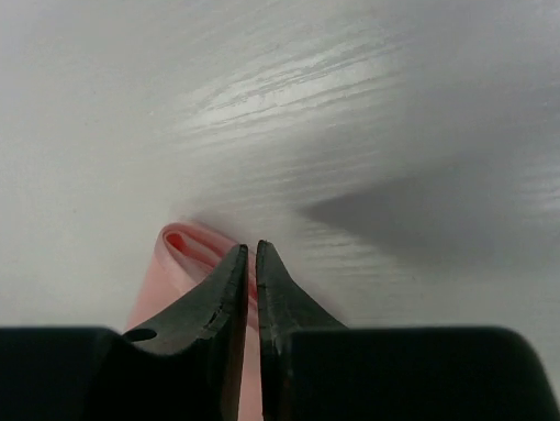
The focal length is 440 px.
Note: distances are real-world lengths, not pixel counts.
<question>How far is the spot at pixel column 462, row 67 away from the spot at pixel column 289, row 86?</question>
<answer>5.7 centimetres</answer>
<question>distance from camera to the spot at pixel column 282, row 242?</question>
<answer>17.9 centimetres</answer>
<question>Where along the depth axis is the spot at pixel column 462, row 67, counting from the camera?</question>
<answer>13.3 centimetres</answer>
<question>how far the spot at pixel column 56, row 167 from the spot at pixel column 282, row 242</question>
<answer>12.4 centimetres</answer>
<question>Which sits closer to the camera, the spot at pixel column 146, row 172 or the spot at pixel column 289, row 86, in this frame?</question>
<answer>the spot at pixel column 289, row 86</answer>
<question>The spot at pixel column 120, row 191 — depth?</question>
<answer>20.3 centimetres</answer>
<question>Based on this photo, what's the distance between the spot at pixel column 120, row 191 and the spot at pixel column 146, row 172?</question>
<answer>2.0 centimetres</answer>
